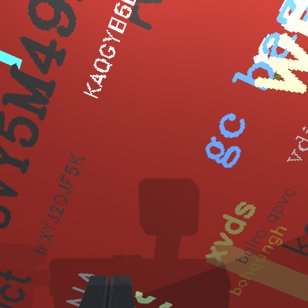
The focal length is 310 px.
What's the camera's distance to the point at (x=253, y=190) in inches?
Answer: 7.4
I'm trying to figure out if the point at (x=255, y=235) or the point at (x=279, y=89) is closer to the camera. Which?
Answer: point at (x=279, y=89)
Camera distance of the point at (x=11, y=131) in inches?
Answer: 6.8
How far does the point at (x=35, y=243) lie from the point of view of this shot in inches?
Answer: 7.8
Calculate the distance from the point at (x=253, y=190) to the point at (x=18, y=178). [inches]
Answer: 5.5
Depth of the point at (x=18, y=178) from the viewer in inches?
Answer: 7.2
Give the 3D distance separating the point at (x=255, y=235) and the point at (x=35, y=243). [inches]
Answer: 5.5
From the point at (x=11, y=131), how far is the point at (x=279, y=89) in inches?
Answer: 5.8
